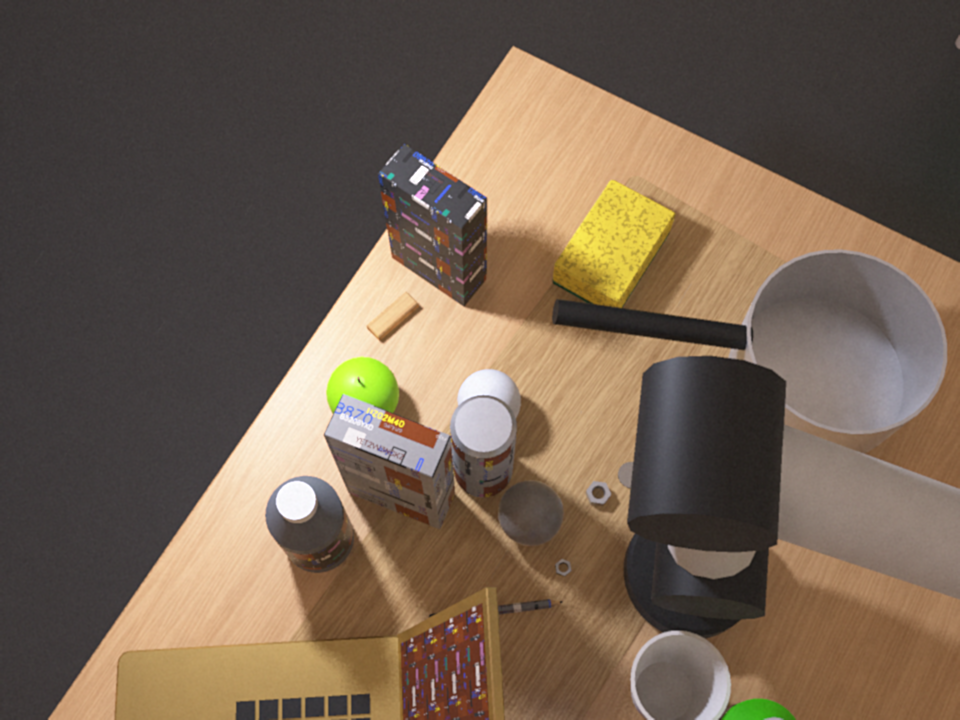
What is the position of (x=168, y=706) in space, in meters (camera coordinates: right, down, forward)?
(-0.258, 0.287, 0.940)

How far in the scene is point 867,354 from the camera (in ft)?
3.483

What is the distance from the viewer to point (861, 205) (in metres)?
1.904

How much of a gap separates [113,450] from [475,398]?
3.338ft

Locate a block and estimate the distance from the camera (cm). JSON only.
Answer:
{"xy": [392, 316], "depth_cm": 107.0}

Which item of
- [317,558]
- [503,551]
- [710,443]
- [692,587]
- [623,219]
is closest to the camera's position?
[710,443]

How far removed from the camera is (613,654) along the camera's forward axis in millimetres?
967

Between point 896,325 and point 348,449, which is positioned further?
point 896,325

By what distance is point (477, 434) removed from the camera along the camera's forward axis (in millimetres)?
897

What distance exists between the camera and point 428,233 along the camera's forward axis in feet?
3.248

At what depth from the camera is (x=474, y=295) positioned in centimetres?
108.9

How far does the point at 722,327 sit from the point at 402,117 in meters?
1.125

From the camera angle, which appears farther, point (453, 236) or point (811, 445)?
point (453, 236)

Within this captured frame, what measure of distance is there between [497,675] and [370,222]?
4.060 ft

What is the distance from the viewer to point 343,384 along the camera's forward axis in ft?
3.263

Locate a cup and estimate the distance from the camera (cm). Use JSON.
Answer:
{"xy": [680, 678], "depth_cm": 95.7}

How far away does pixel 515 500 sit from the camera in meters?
0.961

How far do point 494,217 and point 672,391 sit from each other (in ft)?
1.635

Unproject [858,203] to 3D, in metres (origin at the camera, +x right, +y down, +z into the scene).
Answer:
(0.635, -0.263, 1.906)
